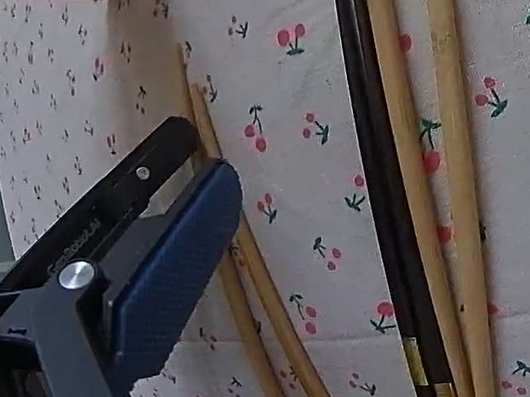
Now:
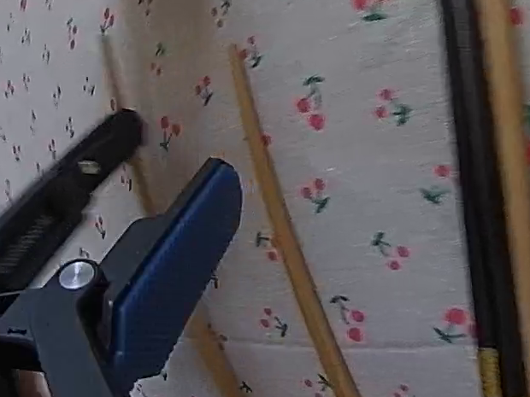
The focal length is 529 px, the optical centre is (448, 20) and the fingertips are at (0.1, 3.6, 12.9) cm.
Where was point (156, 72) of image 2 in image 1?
[141, 112]
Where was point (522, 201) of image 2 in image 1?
[423, 206]
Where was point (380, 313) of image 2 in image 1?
[327, 309]
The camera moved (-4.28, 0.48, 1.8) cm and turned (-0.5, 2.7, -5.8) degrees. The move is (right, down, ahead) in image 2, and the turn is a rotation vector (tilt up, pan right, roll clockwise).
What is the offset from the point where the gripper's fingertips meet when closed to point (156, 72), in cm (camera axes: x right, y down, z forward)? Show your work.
Same point in image 1: (141, 112)
Lens distortion: too large to triangulate
Depth ≈ 21.0 cm
Right of the camera ≈ -13.1 cm
Down from the camera ≈ 2.4 cm
From the fingertips = (right, down, depth) - fingertips = (-13.1, 2.4, 21.0) - (0.1, 3.6, 12.9) = (-13.2, -1.2, 8.1) cm
Is that point where the fingertips would close? no
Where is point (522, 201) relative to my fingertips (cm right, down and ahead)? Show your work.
Same point in image 1: (423, 206)
Lens distortion: small
With the camera's turn undone = (423, 206) rotated by (0.5, -2.7, 5.8) degrees = (380, 197)
Shift in x = 380 - 522 = -142 px
Pixels from centre = 380 - 448 = -68 px
Depth = (focal length * move right - pixels from centre * move ahead) / shift = (529 * (-4.28) - (-68) * 1.8) / (-142) = (-2264.12 - (-122.4)) / (-142) = -2141.72 / (-142) = 15.1 cm
Right of the camera ≈ 2.2 cm
Down from the camera ≈ 5.4 cm
From the fingertips = (right, down, depth) - fingertips = (2.2, 5.4, 15.1) - (0.1, 3.6, 12.9) = (2.1, 1.8, 2.2) cm
Is that point where the fingertips would close? no
